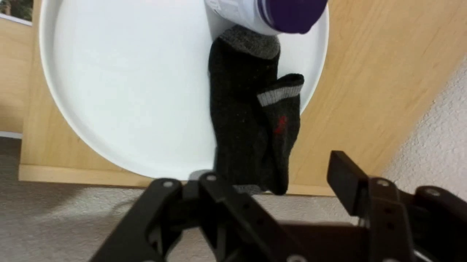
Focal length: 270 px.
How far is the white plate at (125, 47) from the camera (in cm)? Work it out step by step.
Physical span ≈ 13.6 cm
Edge pixels: (50, 89), (208, 89)
Span in pixels = 208 - 50 = 158 px
Distance from the camera = focal length * physical span / span in pixels = 270 * 13.6 / 158 = 23.2 cm
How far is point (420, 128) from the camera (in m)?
0.453
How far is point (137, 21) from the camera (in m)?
0.222
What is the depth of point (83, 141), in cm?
26.6
